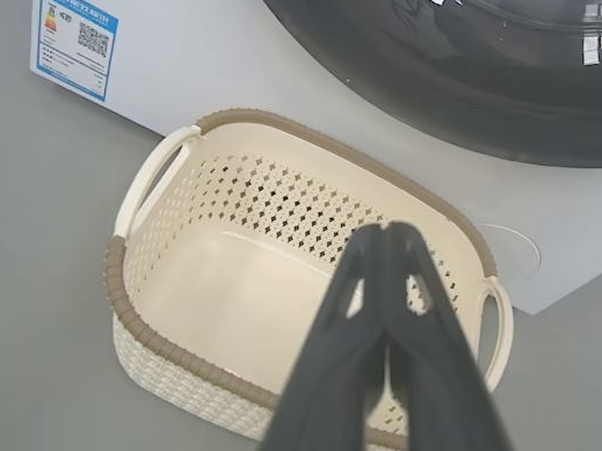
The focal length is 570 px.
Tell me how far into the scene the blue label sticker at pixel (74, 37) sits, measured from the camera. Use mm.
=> 496 mm
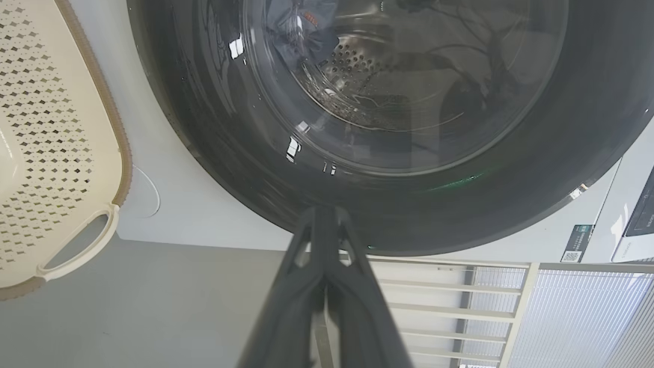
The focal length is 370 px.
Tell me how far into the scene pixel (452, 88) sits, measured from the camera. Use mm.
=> 350 mm
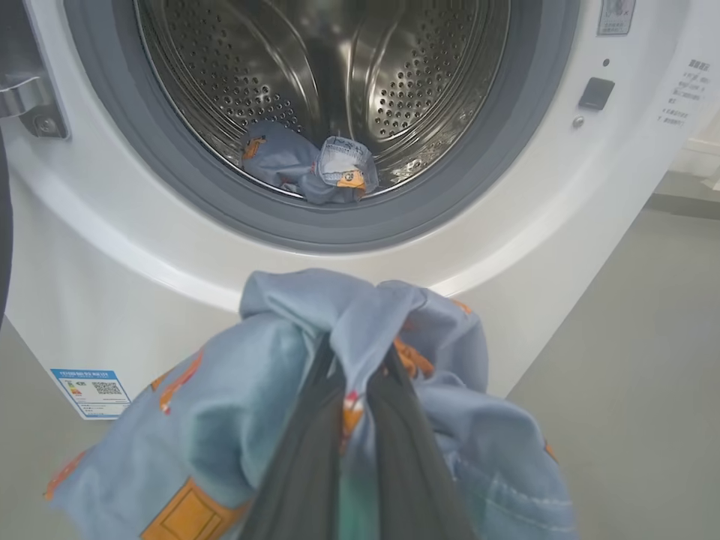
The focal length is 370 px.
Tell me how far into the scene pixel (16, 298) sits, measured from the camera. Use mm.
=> 309 mm
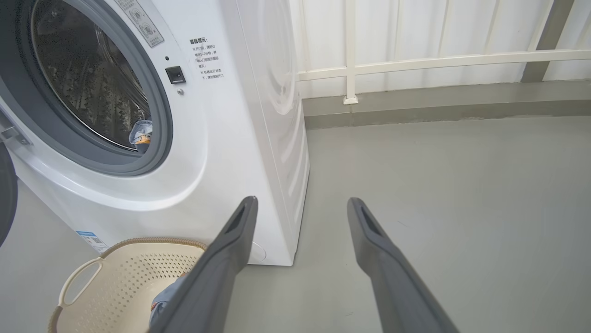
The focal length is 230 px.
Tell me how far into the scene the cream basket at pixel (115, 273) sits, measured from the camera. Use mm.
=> 498 mm
